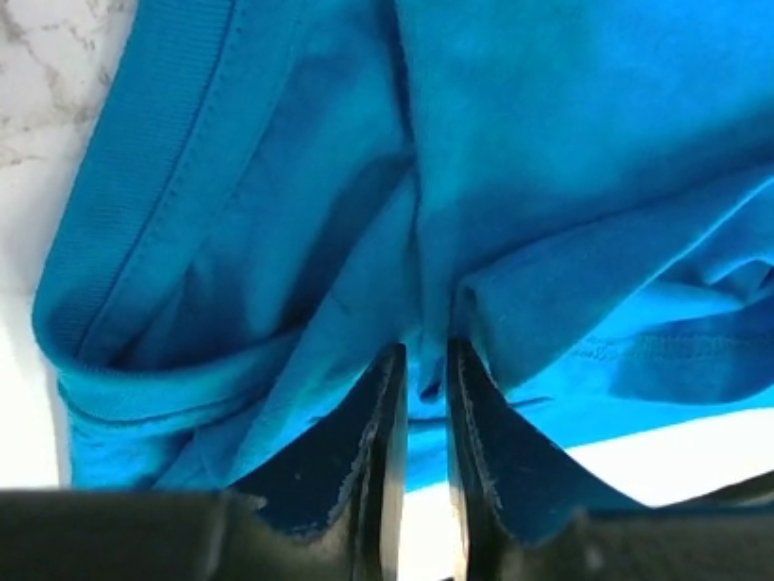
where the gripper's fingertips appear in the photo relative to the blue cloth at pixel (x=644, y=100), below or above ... Below.
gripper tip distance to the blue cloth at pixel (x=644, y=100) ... 6.5 centimeters.
